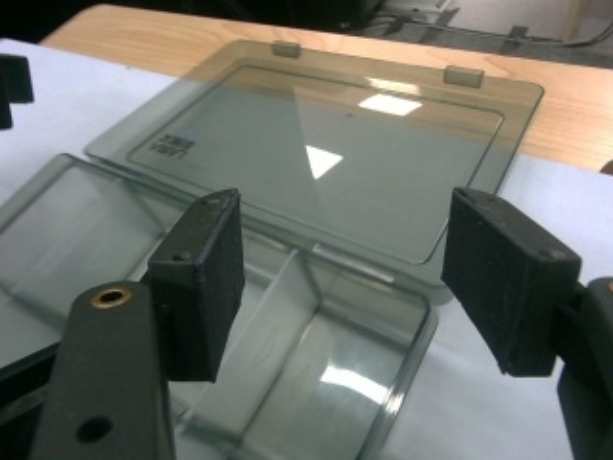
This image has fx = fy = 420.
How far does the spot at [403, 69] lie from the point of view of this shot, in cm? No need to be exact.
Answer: 28
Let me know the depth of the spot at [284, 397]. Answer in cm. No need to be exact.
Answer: 16
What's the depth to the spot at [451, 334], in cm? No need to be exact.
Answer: 16
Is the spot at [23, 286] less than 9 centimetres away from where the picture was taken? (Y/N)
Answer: N
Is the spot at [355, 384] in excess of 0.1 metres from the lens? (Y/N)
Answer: Y
